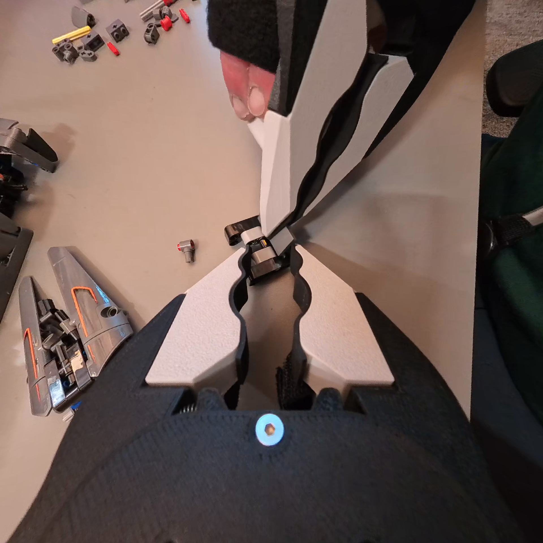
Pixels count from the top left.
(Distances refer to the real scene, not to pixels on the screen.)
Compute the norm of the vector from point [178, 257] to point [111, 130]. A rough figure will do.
About 5 in.

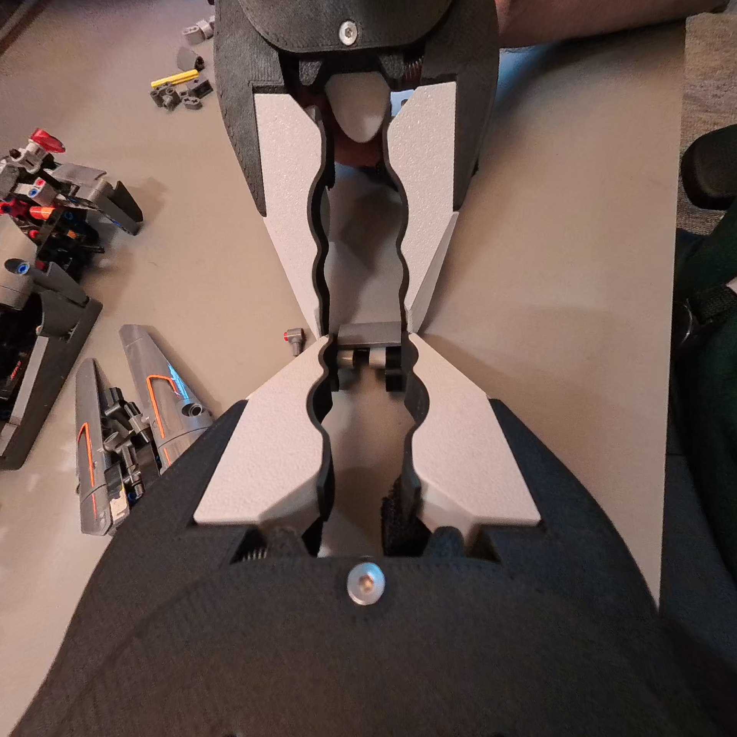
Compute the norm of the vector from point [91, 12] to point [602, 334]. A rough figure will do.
About 21 in.

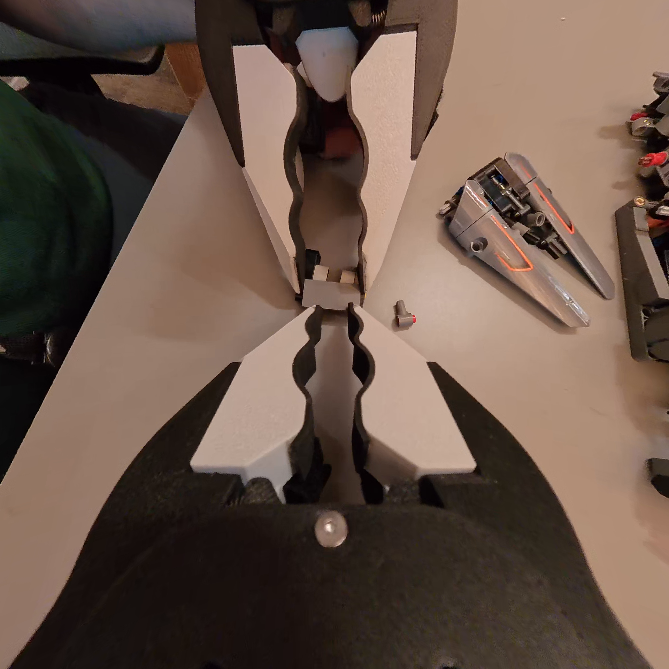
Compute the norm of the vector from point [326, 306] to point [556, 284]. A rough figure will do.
About 5 in.

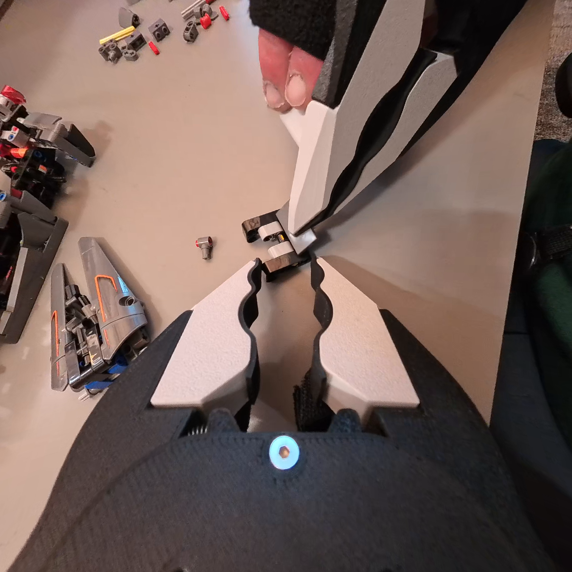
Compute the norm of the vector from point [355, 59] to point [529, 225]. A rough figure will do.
About 6 in.

